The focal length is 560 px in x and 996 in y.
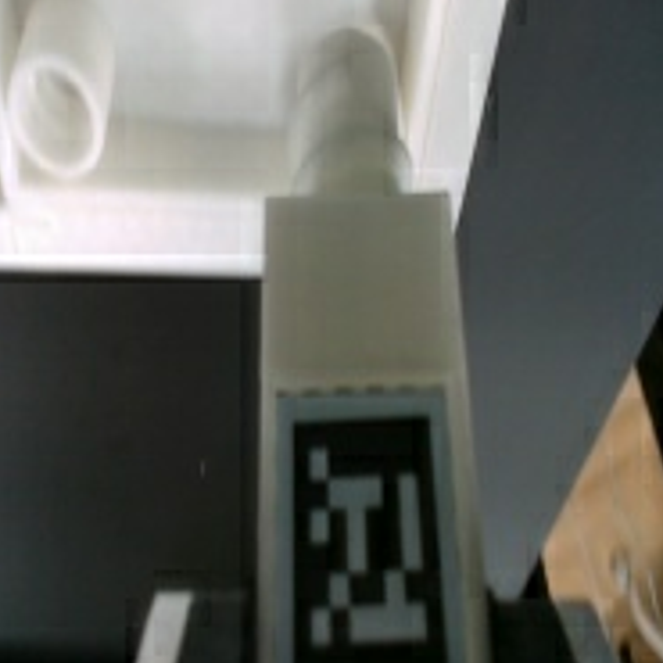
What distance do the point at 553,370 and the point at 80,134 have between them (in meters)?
0.273

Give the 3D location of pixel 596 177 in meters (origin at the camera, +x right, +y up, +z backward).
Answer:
(0.131, 0.043, -0.280)

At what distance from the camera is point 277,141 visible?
246 millimetres

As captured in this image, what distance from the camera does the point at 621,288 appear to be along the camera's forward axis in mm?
319

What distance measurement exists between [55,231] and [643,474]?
1903 mm

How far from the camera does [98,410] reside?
32.9 centimetres

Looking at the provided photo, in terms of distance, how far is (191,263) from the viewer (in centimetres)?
24.1

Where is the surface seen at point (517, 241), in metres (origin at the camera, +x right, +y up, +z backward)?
(0.097, 0.026, -0.296)

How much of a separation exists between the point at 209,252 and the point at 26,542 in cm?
23.4

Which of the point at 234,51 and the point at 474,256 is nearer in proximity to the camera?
the point at 234,51

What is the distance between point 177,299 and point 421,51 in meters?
0.150

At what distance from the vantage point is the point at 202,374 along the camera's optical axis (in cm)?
32.3

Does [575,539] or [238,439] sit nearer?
[238,439]

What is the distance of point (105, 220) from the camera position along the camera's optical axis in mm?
230

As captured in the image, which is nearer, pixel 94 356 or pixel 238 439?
pixel 94 356

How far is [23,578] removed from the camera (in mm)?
405

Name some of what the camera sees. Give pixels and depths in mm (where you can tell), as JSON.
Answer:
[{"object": "panel", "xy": [195, 191], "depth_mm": 231}, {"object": "leg", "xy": [363, 335]}]

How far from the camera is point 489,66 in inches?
8.35
